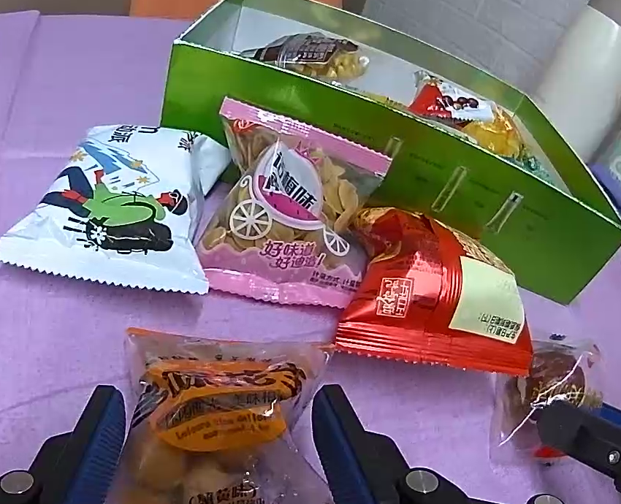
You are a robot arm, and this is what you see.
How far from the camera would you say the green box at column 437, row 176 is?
approximately 0.217 metres

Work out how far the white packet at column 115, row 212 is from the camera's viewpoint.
approximately 0.149 metres

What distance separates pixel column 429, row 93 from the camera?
approximately 0.273 metres

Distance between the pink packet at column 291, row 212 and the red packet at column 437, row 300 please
approximately 0.064 metres

